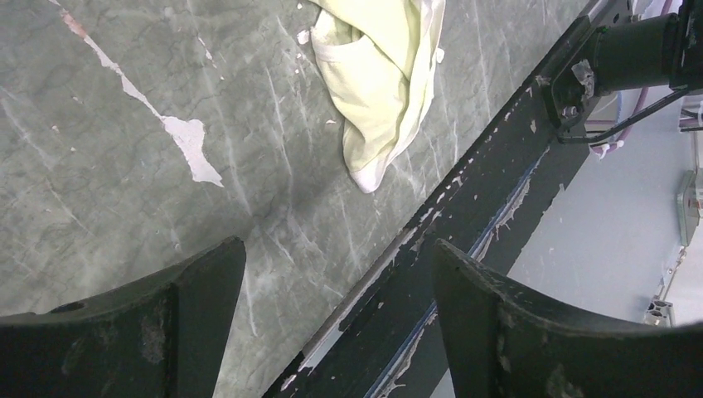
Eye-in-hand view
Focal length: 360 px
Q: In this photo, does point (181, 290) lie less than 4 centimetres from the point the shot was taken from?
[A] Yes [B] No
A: [B]
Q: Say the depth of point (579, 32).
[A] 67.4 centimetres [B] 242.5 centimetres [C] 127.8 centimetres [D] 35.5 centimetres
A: [D]
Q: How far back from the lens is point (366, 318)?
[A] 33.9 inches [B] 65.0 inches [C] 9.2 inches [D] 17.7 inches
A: [C]
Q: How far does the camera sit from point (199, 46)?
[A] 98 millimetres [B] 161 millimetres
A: [B]
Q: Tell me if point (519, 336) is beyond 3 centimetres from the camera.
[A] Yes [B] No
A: [A]
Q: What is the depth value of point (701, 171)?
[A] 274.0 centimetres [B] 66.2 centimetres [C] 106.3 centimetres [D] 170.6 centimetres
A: [B]
